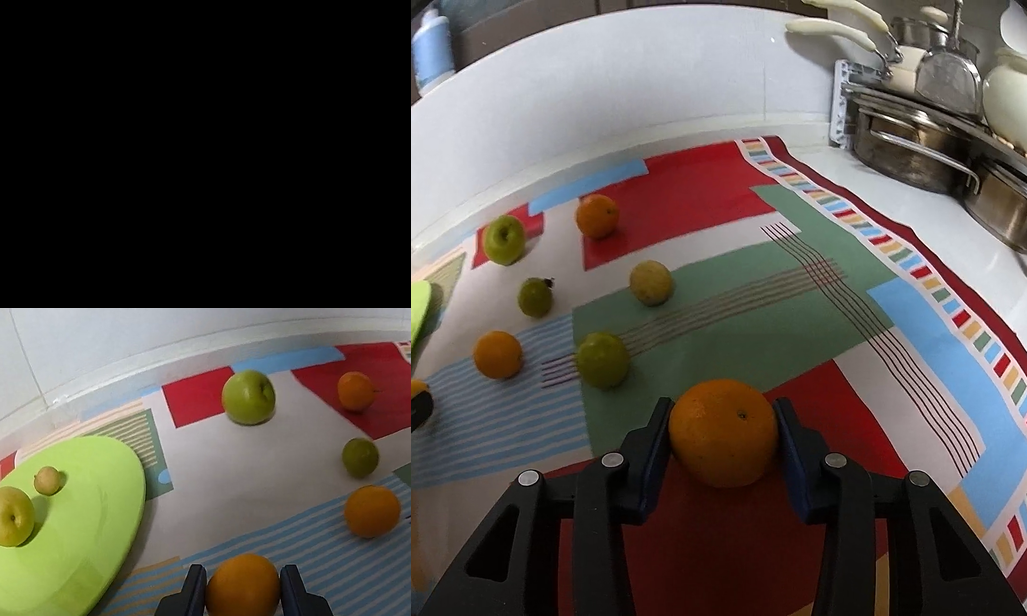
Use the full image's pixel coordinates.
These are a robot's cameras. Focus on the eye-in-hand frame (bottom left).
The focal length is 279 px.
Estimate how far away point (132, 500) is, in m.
0.177
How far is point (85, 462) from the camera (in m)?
0.224
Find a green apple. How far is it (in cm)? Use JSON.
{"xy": [248, 397], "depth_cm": 22.4}
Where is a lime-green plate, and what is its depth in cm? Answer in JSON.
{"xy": [65, 556], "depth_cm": 16.5}
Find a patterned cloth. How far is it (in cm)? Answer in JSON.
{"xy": [200, 447], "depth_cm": 23.5}
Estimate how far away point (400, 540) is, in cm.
15.4
